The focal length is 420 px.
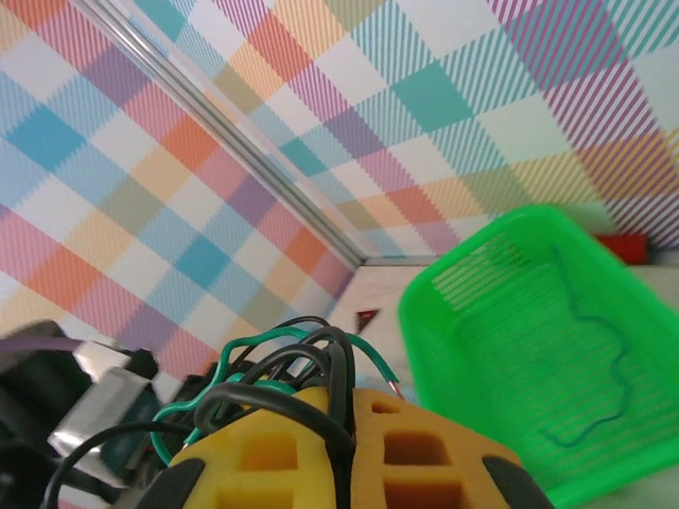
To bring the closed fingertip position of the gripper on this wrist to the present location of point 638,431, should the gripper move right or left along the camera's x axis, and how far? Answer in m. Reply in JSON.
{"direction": "right", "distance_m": 0.299}

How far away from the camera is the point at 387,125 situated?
63.5cm

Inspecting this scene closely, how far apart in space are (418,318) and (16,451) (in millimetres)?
493

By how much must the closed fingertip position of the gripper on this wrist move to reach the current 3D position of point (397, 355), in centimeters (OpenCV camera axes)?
(10.7, 13.8, 62.9)

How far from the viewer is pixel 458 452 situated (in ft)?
0.210

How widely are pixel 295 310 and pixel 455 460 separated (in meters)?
0.933

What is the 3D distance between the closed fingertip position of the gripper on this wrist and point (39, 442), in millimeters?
272

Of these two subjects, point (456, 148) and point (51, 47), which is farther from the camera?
point (51, 47)

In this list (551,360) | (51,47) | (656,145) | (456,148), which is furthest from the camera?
(51,47)

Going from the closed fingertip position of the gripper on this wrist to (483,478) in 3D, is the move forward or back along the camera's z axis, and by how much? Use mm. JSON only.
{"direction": "back", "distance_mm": 35}

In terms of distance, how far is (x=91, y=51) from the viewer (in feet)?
2.506

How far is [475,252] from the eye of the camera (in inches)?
24.84

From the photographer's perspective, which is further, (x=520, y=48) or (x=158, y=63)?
(x=158, y=63)

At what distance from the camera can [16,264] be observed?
2.292 ft

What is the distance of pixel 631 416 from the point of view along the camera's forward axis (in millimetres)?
421

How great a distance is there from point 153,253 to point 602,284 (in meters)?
0.746

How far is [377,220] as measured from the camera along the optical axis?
0.885 m

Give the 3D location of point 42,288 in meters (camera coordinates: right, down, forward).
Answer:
(-0.506, 0.057, 0.717)

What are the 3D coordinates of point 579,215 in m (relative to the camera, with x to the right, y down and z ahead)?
(0.338, -0.055, 0.570)

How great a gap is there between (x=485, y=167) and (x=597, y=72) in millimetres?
200

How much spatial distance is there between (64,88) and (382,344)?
738mm

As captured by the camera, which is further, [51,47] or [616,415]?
[51,47]

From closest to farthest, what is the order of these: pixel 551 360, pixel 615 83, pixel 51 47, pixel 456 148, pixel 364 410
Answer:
1. pixel 364 410
2. pixel 615 83
3. pixel 551 360
4. pixel 456 148
5. pixel 51 47

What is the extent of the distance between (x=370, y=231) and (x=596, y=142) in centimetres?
52.3

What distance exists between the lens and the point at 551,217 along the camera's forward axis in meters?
0.545

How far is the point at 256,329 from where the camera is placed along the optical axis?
0.928 meters

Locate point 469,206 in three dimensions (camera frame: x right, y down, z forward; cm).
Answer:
(22.1, -8.2, 68.4)
